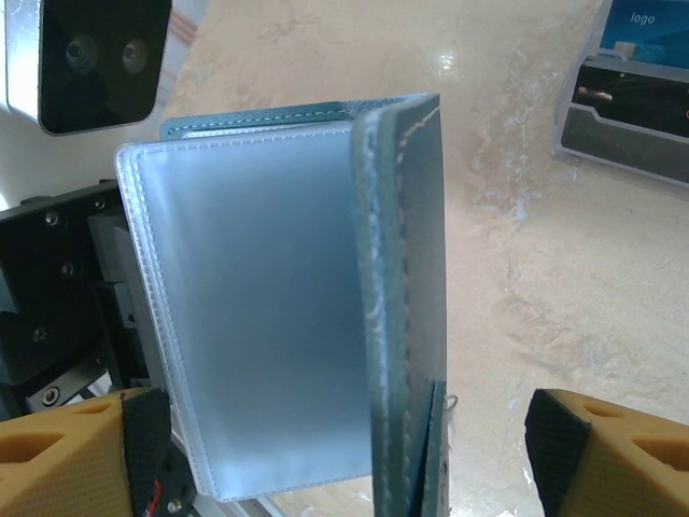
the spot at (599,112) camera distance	254 millimetres
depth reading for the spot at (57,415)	77 millimetres
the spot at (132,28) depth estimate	123 millimetres
